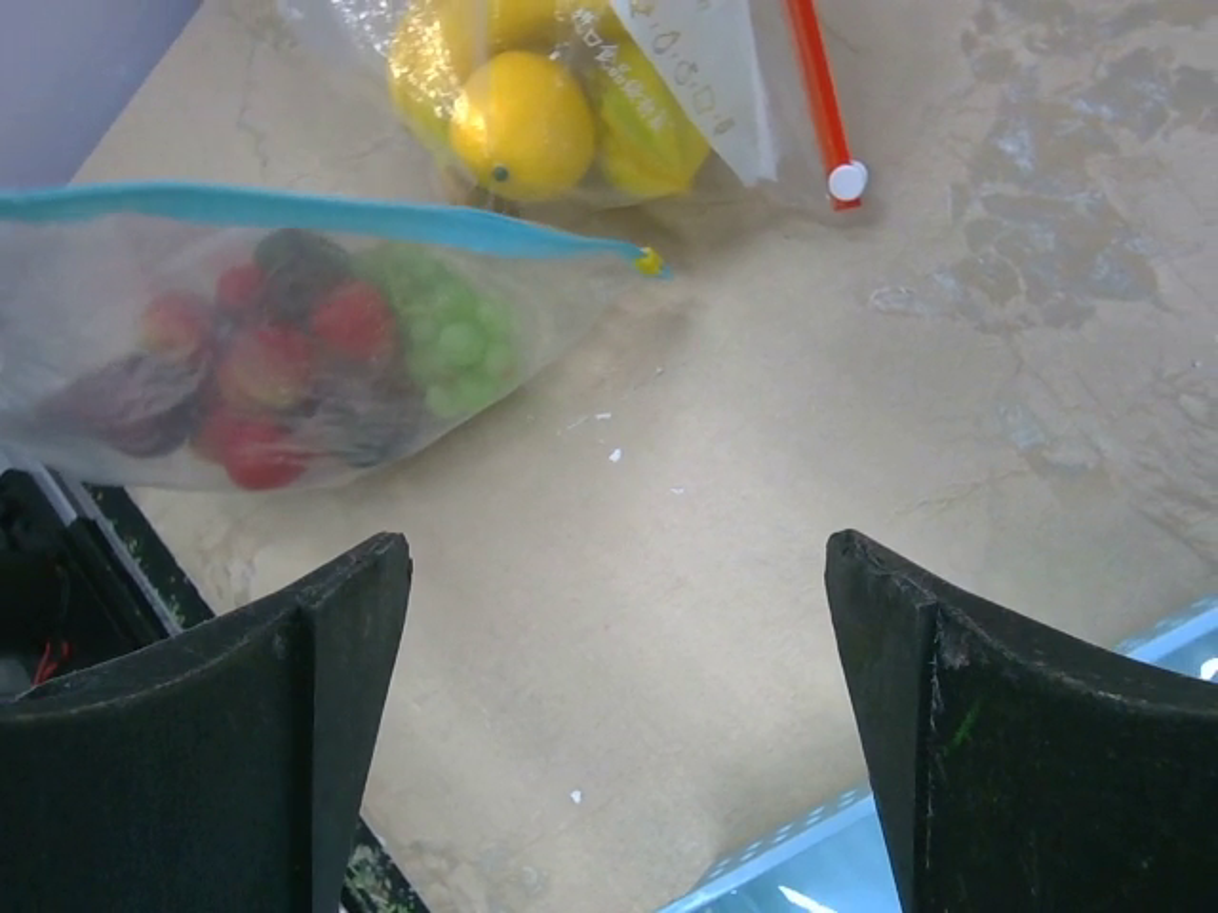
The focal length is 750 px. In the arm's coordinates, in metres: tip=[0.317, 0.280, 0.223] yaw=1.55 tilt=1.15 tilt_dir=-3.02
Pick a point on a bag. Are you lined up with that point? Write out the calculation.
Bag: pixel (594, 103)
Where the gripper would land if lowered straight down: (766, 599)
Error right in the image ≈ -0.050 m
Error up in the image ≈ 0.210 m
Image right, in the arm's axes = (cos(yaw), sin(yaw)) = (cos(1.55), sin(1.55)) = (0.021, 1.000)
Image up, in the arm's axes = (-sin(yaw), cos(yaw)) = (-1.000, 0.021)
Move = error right × image right + error up × image up = -0.050 × (0.021, 1.000) + 0.210 × (-1.000, 0.021) = (-0.211, -0.046) m
New position = tip + move = (0.317, 0.280) + (-0.211, -0.046) = (0.106, 0.234) m
Distance to move = √((-0.211)² + (-0.046)²) = 0.216 m
Lined up (within 0.02 m)? 0.216 ≥ 0.02, so no
